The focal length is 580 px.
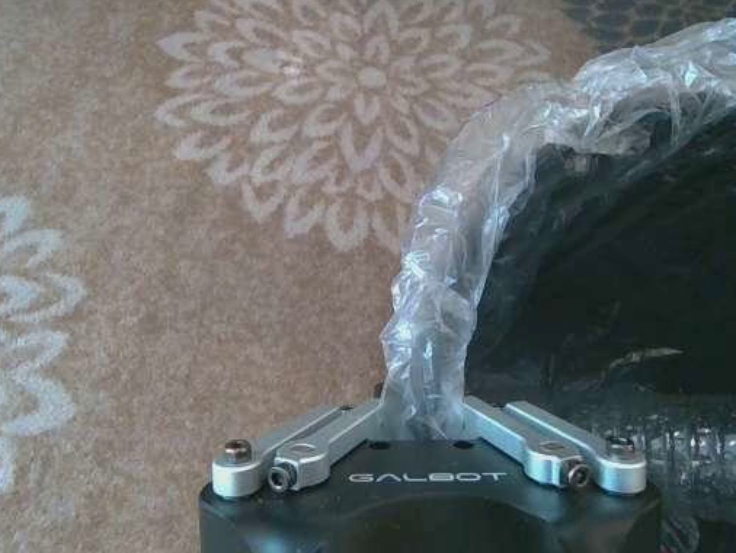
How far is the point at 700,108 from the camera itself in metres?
0.177

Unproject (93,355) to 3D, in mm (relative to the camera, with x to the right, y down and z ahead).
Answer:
(-220, 64, 464)

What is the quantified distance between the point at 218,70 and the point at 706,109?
537 mm

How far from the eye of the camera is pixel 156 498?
1.396 feet

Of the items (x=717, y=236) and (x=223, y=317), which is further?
(x=223, y=317)

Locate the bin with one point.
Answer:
(666,281)

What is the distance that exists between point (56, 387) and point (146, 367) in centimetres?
6.7

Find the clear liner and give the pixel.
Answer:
(424, 339)

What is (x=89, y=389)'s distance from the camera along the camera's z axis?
0.453 metres

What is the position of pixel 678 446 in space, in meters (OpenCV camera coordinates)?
(0.118, 0.065, 0.216)

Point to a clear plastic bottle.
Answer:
[733, 454]

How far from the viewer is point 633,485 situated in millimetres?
119

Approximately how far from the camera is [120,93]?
22.88 inches

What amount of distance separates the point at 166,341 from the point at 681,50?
0.419m

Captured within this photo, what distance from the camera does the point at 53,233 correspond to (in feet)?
1.657

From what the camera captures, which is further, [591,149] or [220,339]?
[220,339]

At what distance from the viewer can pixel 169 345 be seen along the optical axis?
475mm

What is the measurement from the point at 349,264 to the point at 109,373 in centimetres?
22.0

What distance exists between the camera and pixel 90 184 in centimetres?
53.2

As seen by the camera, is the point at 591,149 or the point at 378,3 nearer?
the point at 591,149
